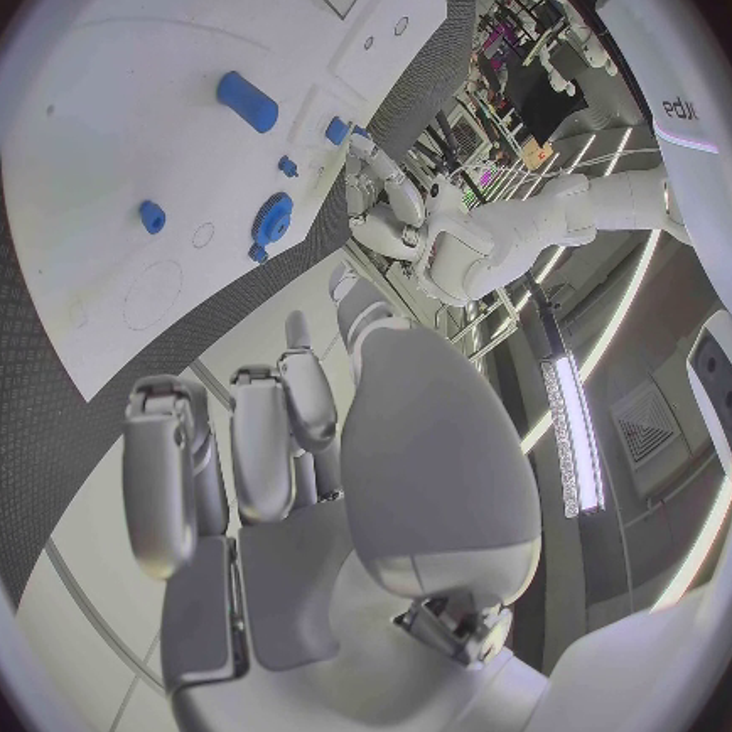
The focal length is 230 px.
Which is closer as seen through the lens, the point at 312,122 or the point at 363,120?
the point at 312,122

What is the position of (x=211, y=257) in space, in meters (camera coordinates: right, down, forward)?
(-0.162, -0.092, 0.195)

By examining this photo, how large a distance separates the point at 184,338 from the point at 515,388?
2492 millimetres

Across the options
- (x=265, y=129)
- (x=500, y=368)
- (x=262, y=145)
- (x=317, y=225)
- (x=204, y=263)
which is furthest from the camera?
(x=500, y=368)

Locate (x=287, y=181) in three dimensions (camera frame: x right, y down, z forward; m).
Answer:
(-0.091, -0.176, 0.225)

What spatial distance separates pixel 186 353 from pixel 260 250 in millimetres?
165

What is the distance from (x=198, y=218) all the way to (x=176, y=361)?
193mm

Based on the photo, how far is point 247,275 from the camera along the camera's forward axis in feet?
0.999

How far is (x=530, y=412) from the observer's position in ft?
5.972

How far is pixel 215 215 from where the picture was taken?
0.159 metres

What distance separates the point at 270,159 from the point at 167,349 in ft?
0.713

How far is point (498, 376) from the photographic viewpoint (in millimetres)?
2103

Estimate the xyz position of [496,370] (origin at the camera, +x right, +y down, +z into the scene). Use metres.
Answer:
(1.358, 0.037, 2.149)

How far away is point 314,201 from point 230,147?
0.228m

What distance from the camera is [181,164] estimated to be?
0.093 meters

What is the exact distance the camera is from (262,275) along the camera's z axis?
14.06 inches

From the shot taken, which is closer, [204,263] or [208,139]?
[208,139]

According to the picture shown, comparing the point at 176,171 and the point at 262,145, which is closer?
the point at 176,171

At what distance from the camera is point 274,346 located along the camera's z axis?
3.820 feet

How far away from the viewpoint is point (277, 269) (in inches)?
15.85

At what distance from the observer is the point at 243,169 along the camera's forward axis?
0.495ft

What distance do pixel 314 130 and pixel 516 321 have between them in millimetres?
1317

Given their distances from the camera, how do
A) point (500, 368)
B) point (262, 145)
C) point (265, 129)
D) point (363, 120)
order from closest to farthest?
1. point (265, 129)
2. point (262, 145)
3. point (363, 120)
4. point (500, 368)
